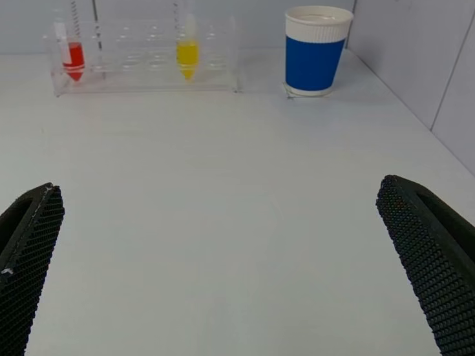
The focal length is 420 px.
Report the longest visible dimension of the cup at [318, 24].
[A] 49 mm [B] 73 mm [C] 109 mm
[C]
